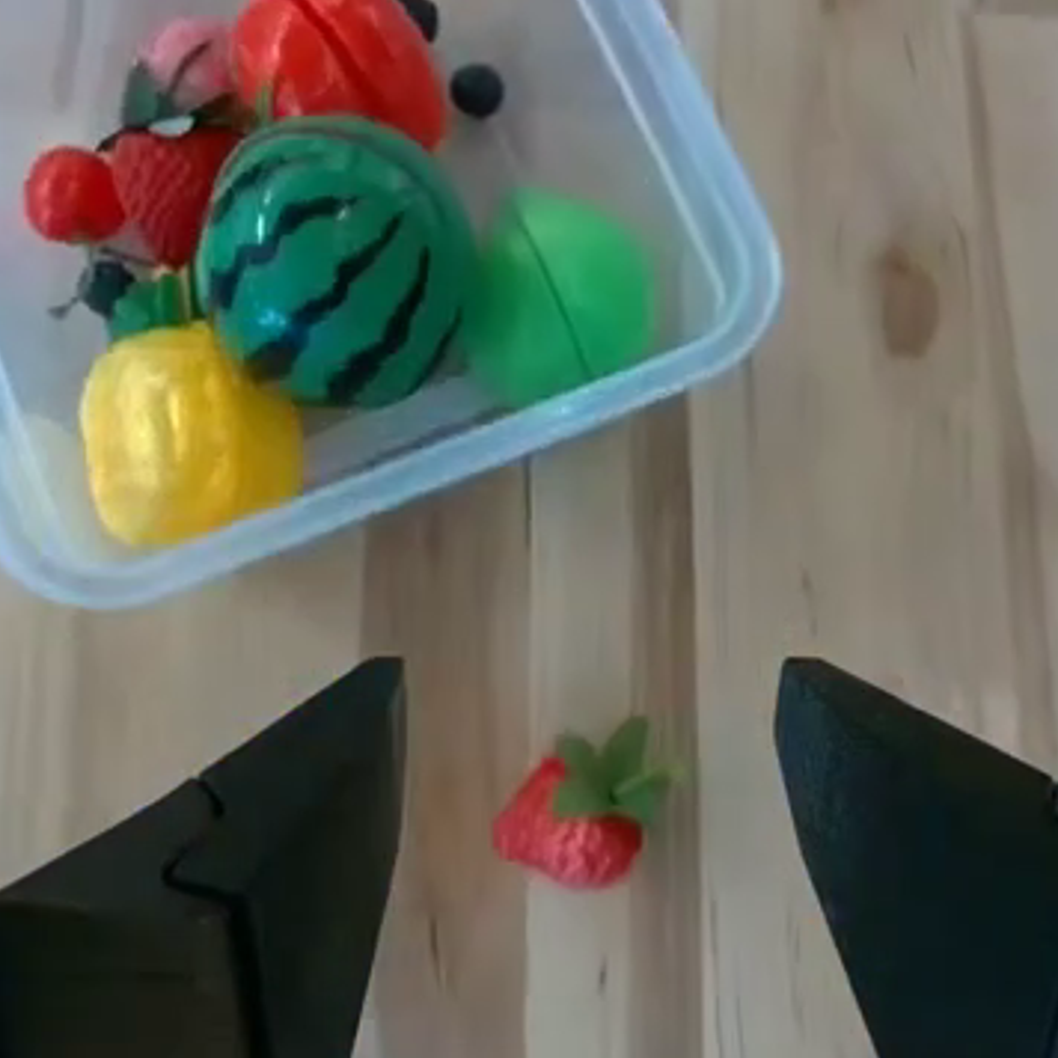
1. How wide does the striped green watermelon seen at (334,274) measure? Report lengths in cm. Roughly is fine. Reply in plain English.
To grasp the striped green watermelon seen at (334,274), the gripper must open about 6 centimetres.
2. How far back from the lens is the red toy strawberry seen at (566,830)? Report lengths in cm. Roughly is fine. Reply in plain English.
The depth of the red toy strawberry seen at (566,830) is 23 centimetres.
3. How far should the jaws open to grab the red toy strawberry seen at (566,830)? Report lengths in cm. Roughly is fine. Reply in plain English.
The red toy strawberry seen at (566,830) has a width of 3 centimetres.
